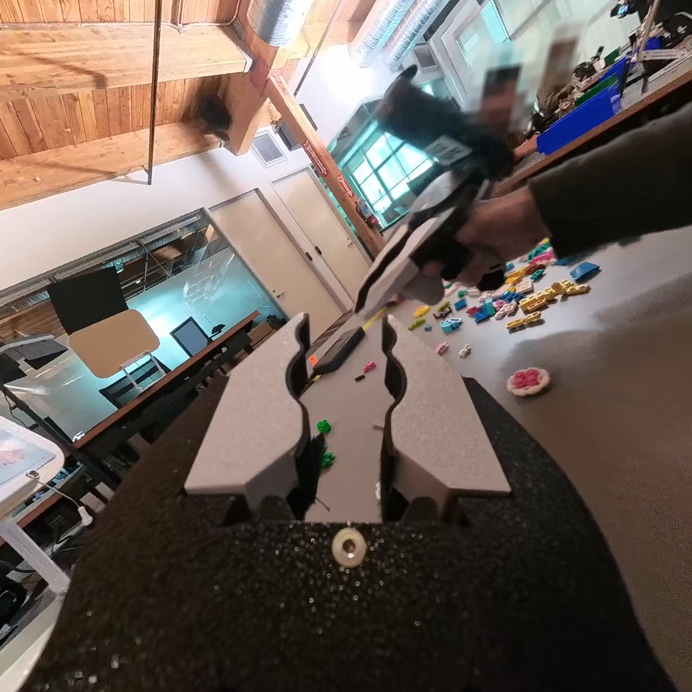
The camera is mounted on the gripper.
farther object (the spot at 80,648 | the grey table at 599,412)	grey table at 599,412
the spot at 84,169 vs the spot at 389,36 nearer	spot at 84,169
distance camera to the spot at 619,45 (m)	3.69
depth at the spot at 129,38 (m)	2.49
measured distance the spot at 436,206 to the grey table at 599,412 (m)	0.19
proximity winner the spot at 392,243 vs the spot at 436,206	spot at 436,206
